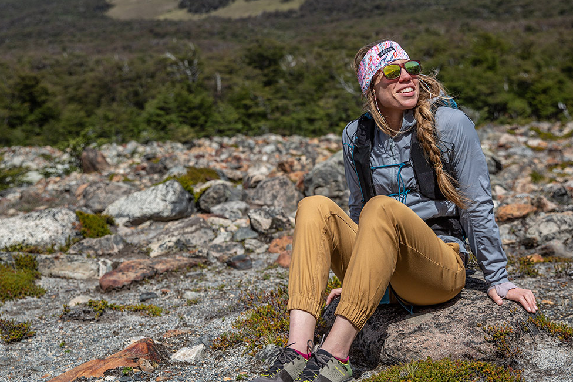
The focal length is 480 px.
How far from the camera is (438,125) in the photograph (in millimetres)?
2717

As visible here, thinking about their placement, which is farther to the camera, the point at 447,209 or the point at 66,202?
the point at 66,202

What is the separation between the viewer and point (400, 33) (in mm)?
50579

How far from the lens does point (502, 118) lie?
68.4 feet

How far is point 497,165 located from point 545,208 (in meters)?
3.37

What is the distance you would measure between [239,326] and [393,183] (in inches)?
66.6

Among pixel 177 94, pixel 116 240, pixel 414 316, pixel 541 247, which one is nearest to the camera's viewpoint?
pixel 414 316

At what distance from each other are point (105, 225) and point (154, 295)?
2.89m

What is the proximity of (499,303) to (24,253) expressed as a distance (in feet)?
19.2

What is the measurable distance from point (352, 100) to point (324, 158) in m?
10.5

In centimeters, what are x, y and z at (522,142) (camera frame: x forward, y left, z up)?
(1404, -702, 145)

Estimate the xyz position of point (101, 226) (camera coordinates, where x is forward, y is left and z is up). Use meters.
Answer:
(7.38, 2.76, -0.52)

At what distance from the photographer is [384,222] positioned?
245 cm

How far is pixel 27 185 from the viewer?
41.3 feet

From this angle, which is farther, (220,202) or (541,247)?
(220,202)

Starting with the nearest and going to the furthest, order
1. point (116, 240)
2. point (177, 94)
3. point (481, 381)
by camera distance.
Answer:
point (481, 381), point (116, 240), point (177, 94)

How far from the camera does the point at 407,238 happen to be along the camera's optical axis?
2.51 meters

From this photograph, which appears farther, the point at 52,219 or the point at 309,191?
the point at 309,191

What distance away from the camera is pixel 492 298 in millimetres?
2881

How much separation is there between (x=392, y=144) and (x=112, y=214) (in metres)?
6.29

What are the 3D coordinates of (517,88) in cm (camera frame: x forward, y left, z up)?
(2223, -1088, 484)

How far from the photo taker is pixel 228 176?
11.0m

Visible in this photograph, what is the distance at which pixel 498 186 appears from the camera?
831 centimetres
